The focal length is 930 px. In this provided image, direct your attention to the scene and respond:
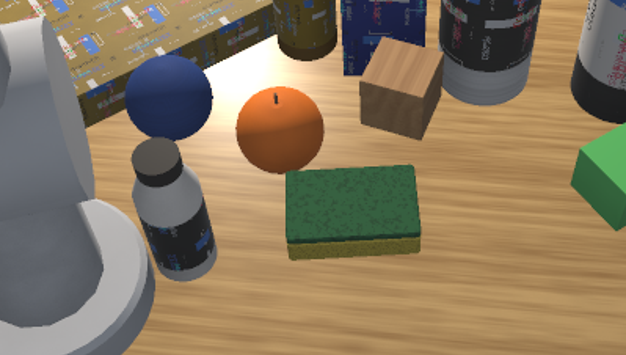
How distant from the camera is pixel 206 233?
643 millimetres

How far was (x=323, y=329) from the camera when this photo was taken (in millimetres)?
637

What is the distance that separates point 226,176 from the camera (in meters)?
0.720

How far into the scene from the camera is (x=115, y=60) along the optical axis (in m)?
0.750

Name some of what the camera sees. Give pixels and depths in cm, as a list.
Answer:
- cube [400,88]: 69.5 cm
- bottle [171,211]: 60.1 cm

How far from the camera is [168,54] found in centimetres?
75.2

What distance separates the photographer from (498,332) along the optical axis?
2.057 ft

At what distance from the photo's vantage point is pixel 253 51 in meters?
0.799

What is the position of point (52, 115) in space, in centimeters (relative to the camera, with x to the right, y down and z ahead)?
(-12.9, -3.1, 47.4)

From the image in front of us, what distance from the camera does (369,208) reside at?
0.660 m

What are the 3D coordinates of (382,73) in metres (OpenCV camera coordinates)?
(0.053, -0.079, 0.706)
